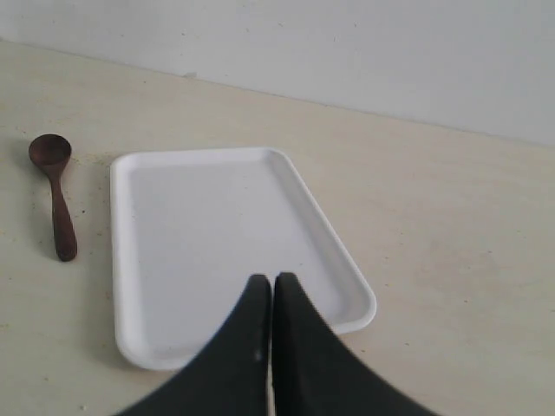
sideways alignment to the spoon = 9.1in left
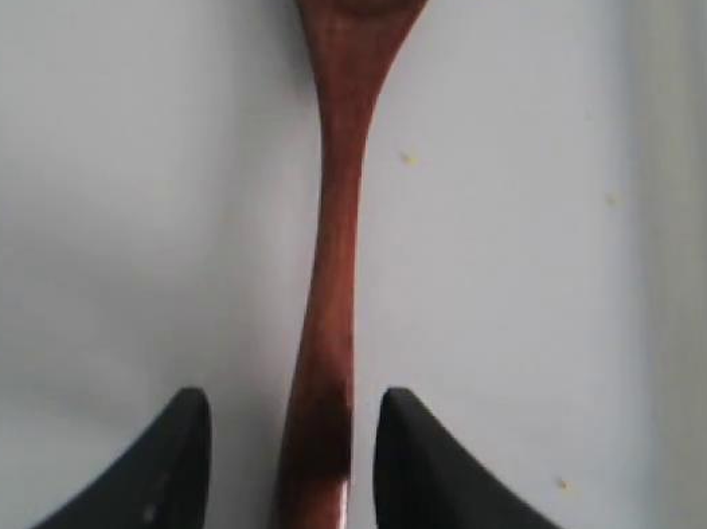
sideways alignment to the wooden spoon = 0.5in right
